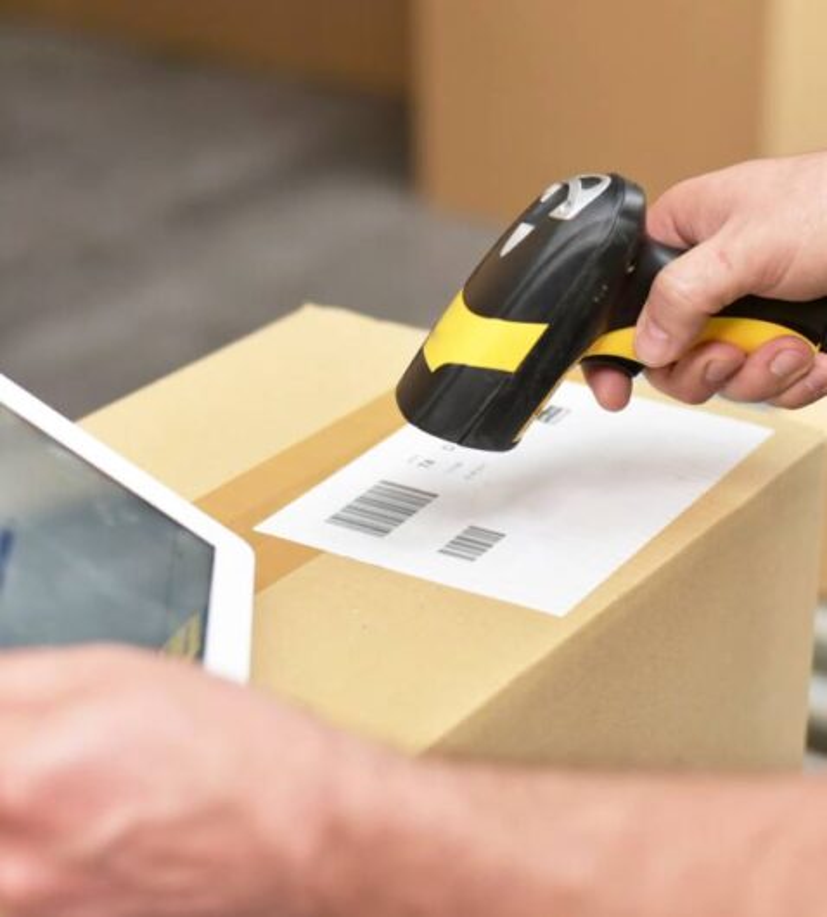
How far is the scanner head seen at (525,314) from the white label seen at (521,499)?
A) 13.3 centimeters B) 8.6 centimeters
B) 8.6 centimeters
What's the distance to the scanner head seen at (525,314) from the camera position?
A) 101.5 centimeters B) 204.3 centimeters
A) 101.5 centimeters
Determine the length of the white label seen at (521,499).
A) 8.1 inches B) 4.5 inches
A) 8.1 inches
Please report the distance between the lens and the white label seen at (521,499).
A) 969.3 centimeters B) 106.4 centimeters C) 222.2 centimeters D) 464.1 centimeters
B) 106.4 centimeters
